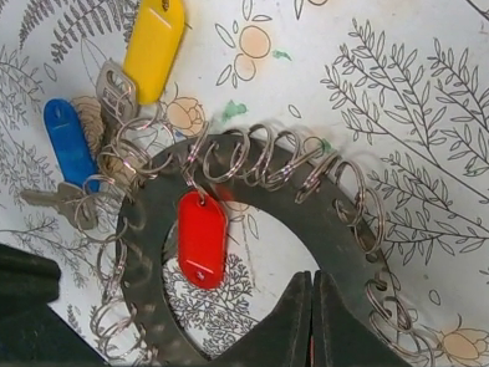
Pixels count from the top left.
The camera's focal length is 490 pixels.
In image coordinates where y increases downward, which object has the bigger y value: the blue tag at (61, 120) or the red key at (202, 217)?

The red key

If the goal is to get the yellow tag at (158, 30) nearer the photo's vertical midline, should I tap its right or left side?

Left

Camera's view: is rightward or leftward the way to push the silver key at (64, 200) so it ends up touching the yellow tag at (158, 30)?

Rightward

Shove the silver key at (64, 200) toward the red key at (202, 217): does it go right or left in this picture?

Right

Reading the image from its right edge, does the red key at (202, 217) come later than the blue tag at (61, 120)?

No

